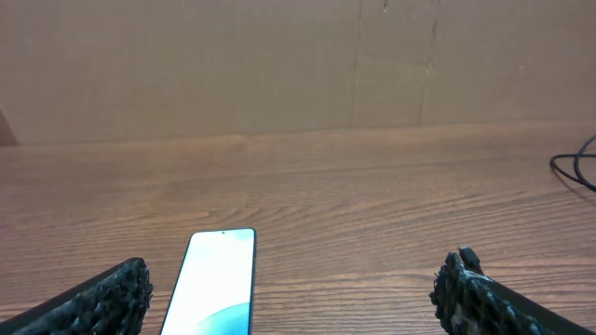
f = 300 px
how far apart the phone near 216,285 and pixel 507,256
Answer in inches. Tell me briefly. 12.1 inches
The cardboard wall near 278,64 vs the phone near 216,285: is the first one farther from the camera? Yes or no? Yes
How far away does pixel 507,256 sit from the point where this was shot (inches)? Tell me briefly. Roughly 12.7 inches.
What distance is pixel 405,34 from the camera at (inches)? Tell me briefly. Estimated at 22.1 inches.
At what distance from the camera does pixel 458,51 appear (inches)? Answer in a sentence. I'd estimate 22.9 inches.
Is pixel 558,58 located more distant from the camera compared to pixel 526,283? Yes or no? Yes
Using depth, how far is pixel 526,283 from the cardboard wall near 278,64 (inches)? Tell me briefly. ~19.2 inches
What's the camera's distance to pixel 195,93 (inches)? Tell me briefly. Looks like 22.9 inches.
